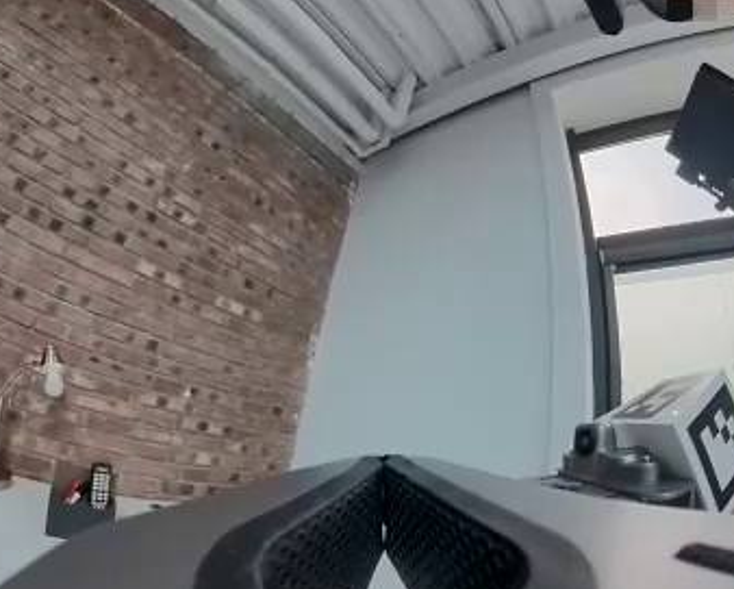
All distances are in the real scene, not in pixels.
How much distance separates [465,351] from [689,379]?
36.55 inches

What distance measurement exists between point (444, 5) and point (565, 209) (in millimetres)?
1176

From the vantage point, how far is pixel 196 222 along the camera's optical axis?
1201 millimetres

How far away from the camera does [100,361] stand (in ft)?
2.929

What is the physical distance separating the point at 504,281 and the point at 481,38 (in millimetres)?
1309

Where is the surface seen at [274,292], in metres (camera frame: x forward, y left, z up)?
(1.432, 0.409, 0.011)

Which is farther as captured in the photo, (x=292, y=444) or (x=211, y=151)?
(x=292, y=444)

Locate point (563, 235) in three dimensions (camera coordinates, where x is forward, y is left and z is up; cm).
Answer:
(96.2, -63.9, 19.6)

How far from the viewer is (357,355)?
138.0cm

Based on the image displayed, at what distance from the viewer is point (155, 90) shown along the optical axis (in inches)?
42.81

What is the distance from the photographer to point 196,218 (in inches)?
47.21

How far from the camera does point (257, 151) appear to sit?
1.438 m

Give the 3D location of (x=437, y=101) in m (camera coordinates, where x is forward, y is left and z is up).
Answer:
(1.532, -0.352, 0.999)

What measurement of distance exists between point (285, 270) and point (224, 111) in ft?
2.553

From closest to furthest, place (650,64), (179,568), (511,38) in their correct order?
(179,568) → (650,64) → (511,38)

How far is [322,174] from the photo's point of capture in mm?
1736

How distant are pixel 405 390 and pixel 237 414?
0.673m

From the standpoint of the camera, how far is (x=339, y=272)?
1.689 metres

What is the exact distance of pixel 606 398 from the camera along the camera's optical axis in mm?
888

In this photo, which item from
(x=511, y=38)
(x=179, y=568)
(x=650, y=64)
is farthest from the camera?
(x=511, y=38)

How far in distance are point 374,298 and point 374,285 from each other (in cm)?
6.7

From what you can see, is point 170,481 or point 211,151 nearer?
point 170,481

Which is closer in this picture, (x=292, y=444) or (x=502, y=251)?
(x=502, y=251)
